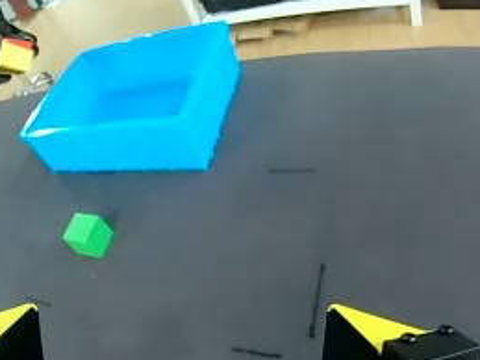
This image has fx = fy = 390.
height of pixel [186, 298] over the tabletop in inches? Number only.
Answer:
0.0
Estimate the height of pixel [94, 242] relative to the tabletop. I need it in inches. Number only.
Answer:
0.7
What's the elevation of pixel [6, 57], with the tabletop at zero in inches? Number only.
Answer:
6.9
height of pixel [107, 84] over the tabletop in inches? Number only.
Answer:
0.8
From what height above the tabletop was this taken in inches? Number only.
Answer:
10.5
